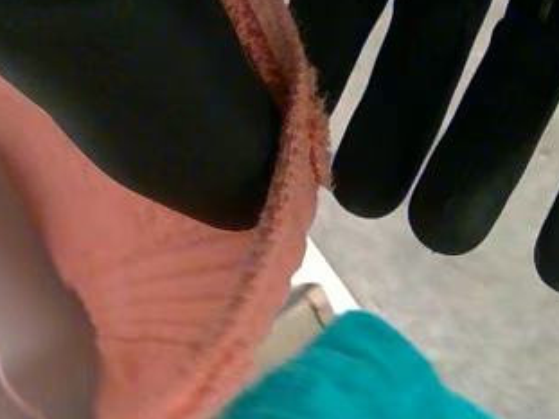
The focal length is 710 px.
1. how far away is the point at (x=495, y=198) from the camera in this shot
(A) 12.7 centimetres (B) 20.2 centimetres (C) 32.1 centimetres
A
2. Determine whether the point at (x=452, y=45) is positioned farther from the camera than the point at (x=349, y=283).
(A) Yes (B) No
B
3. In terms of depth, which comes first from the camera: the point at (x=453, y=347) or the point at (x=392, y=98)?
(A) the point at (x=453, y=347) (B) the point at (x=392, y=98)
B
